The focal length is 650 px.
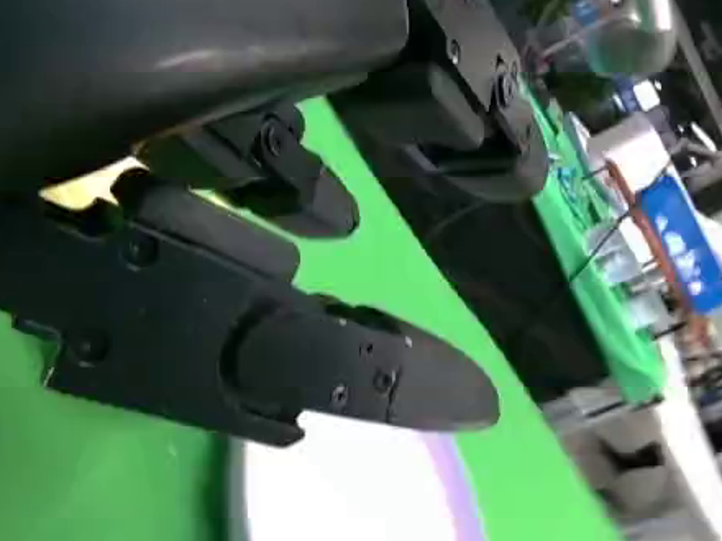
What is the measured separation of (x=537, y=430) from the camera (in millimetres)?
646

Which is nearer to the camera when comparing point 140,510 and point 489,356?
point 140,510

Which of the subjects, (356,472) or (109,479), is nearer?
(109,479)

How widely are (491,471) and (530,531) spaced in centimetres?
6.3

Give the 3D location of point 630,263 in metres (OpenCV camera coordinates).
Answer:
(0.430, -0.011, 0.997)

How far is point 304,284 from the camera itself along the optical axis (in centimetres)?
39.2

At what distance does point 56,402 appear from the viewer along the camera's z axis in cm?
22.0

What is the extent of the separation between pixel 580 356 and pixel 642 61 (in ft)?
2.76

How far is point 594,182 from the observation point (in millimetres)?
1487

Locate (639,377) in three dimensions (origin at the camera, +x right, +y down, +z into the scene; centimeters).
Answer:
(44.7, 17.4, 101.3)

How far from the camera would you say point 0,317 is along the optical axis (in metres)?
0.22

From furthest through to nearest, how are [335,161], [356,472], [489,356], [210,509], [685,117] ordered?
[685,117] > [489,356] > [335,161] > [356,472] > [210,509]

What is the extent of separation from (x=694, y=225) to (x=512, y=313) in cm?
33.8

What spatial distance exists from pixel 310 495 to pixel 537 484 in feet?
1.10

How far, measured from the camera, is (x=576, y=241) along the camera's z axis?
94.7 centimetres

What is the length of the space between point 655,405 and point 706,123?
5.55 meters

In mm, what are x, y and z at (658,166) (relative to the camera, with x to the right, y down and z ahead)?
(956, -335, 1984)

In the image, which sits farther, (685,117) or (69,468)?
(685,117)

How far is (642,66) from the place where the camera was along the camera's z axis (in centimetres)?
148.0

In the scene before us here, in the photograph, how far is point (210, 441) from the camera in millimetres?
269

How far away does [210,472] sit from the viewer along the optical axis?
261 mm

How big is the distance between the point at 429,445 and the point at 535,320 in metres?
0.66

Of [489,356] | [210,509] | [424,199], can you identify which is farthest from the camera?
[424,199]
